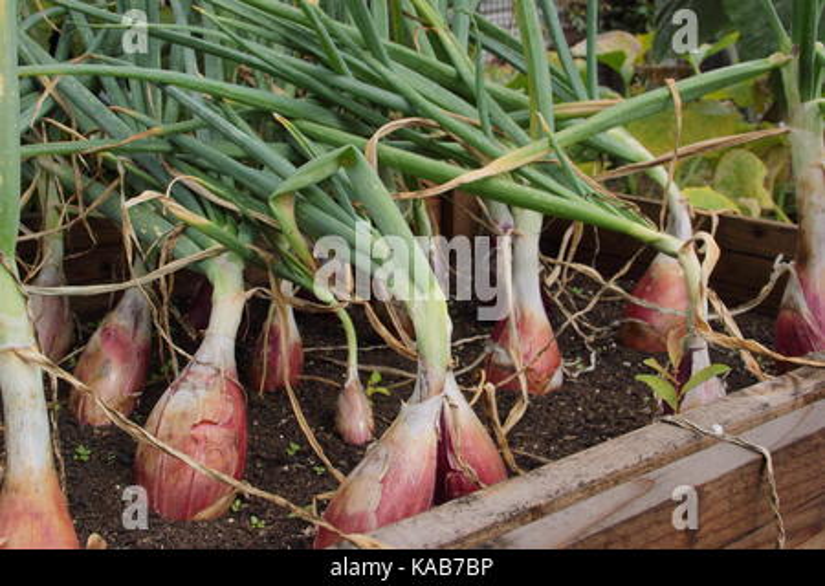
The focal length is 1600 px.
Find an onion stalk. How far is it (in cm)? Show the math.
Location: (426, 414)
Edges: (356, 151), (422, 510)
Apparent span = √((422 - 356)² + (510 - 151)²) = 365 px
Physical span ≈ 19.9 cm
Distance = focal length · physical span / apparent span = 1600 · 19.9 / 365 = 87.2 cm
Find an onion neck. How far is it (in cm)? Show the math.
Location: (224, 310)
Edges: (217, 365), (230, 253)
Apparent span = √((230 - 217)² + (365 - 253)²) = 113 px
Physical span ≈ 6.9 cm
Distance = focal length · physical span / apparent span = 1600 · 6.9 / 113 = 97.7 cm
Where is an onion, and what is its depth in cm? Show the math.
Location: (202, 414)
Edges: (178, 519), (235, 257)
Apparent span = √((235 - 178)² + (519 - 257)²) = 268 px
Physical span ≈ 15.8 cm
Distance = focal length · physical span / apparent span = 1600 · 15.8 / 268 = 94.3 cm
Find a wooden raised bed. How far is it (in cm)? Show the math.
Location: (646, 455)
Edges: (74, 306), (822, 466)
Apparent span = √((822 - 74)² + (466 - 306)²) = 765 px
Physical span ≈ 41.7 cm
Distance = focal length · physical span / apparent span = 1600 · 41.7 / 765 = 87.2 cm
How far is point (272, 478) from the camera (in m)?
0.982
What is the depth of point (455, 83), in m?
1.045
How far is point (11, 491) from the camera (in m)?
0.819
